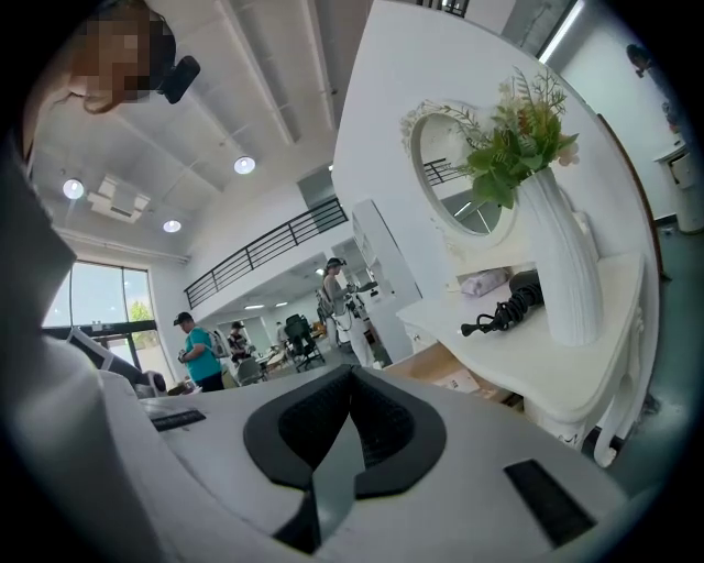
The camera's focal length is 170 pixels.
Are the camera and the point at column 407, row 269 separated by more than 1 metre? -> yes
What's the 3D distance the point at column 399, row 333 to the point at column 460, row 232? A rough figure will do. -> ~1.2 metres
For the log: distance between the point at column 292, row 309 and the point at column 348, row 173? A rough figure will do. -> ~4.4 metres
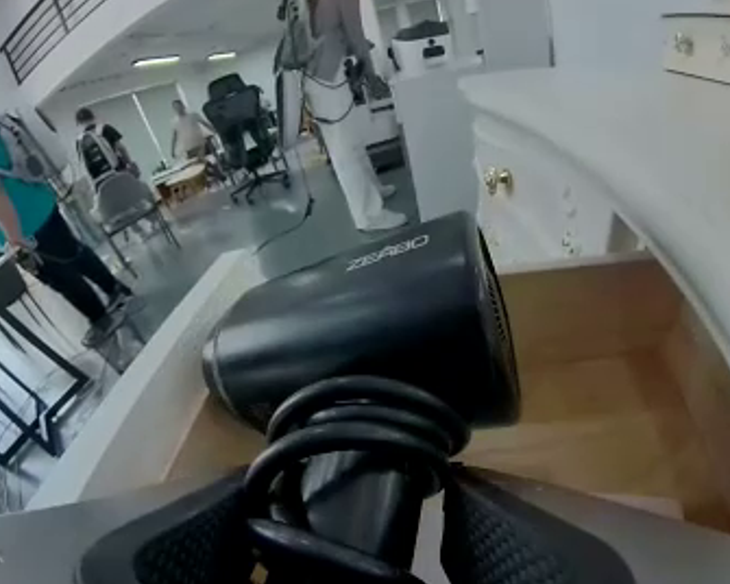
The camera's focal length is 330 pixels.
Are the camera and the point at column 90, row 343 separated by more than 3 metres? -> no
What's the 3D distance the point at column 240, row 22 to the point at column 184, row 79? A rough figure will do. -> ~1.2 metres
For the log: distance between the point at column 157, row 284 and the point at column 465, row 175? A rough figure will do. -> ~2.2 metres
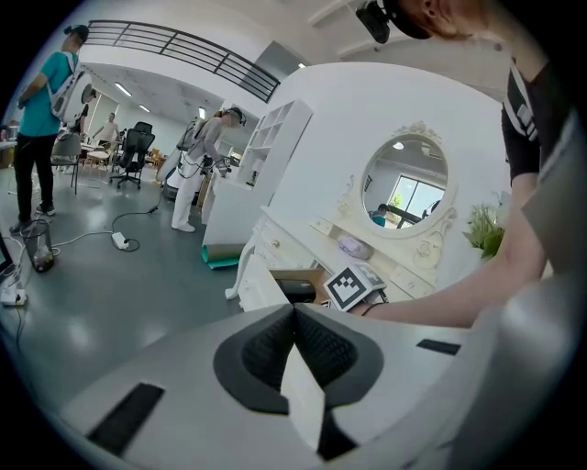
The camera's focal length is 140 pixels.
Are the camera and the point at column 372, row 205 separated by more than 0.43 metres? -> yes
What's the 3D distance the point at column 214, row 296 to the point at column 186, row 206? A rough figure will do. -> ~1.2 metres
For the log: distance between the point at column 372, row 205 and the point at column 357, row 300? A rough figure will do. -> ~0.7 metres
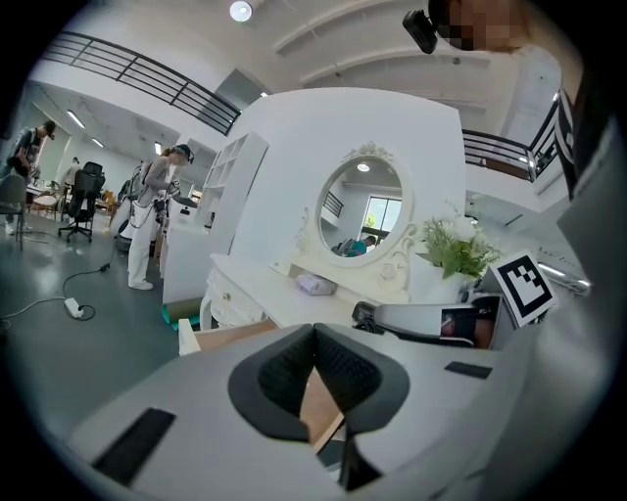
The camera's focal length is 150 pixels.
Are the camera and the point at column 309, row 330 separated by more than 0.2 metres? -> no
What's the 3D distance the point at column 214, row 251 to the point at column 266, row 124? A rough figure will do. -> ~1.8 metres
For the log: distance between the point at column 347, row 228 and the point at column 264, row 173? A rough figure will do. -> ~1.1 metres
